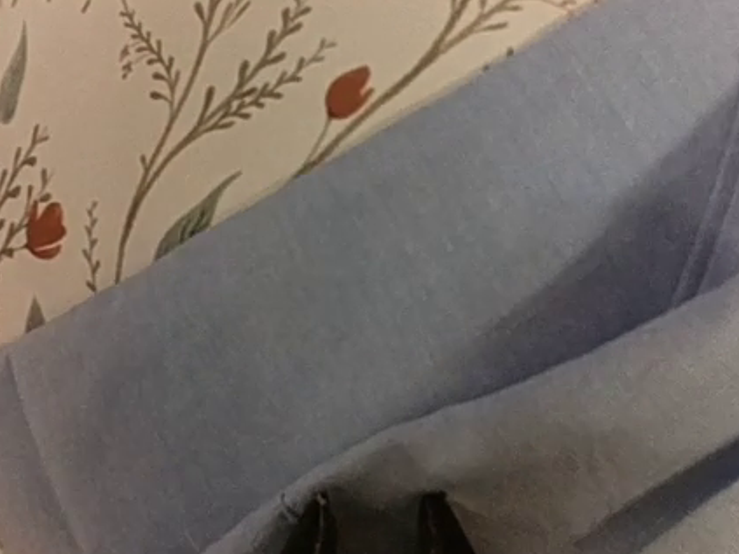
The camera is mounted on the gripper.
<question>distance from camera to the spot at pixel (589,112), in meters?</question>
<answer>I'd estimate 0.093 meters.</answer>
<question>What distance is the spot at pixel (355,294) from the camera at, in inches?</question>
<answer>About 4.1 inches from the camera.</answer>
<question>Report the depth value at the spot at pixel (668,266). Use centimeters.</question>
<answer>Looks like 8.8 centimeters.</answer>
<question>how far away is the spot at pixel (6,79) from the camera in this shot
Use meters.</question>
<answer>0.147 meters from the camera.</answer>
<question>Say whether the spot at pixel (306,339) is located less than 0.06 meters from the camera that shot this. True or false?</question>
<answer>False.</answer>
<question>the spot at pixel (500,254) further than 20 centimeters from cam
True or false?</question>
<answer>False.</answer>
